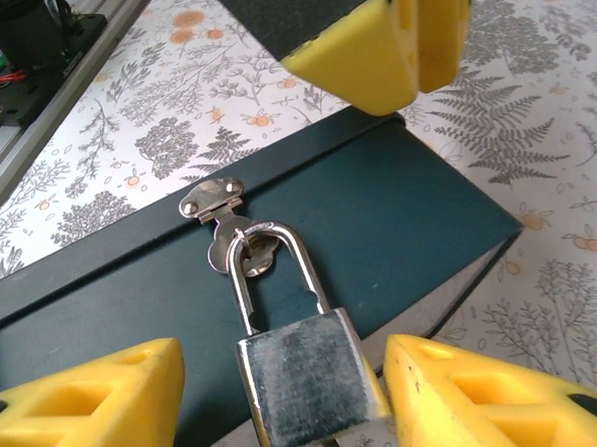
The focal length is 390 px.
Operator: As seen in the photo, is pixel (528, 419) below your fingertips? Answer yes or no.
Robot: Yes
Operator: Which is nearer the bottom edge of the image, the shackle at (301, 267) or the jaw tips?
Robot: The jaw tips
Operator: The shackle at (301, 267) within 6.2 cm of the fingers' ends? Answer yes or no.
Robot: Yes
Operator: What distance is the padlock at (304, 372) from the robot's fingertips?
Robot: About 0.7 cm
